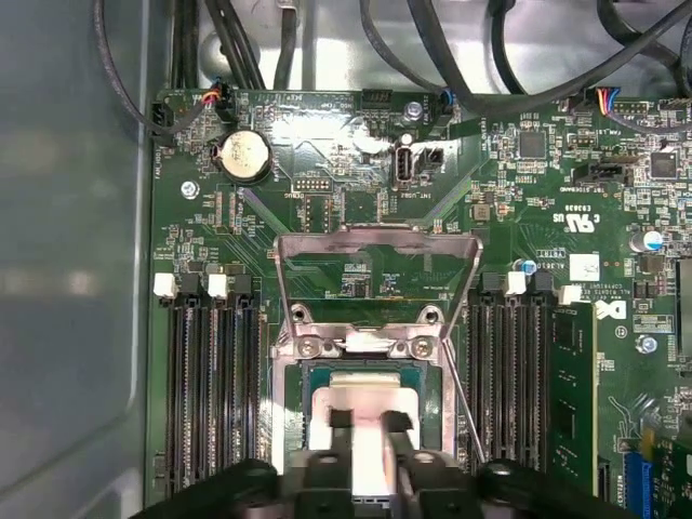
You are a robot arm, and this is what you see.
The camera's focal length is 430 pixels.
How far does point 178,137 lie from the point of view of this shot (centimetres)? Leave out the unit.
18.3
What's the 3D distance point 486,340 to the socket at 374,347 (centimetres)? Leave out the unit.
4.7
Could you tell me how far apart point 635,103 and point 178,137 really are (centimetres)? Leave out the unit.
20.0
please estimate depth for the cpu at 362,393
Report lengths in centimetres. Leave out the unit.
17.1
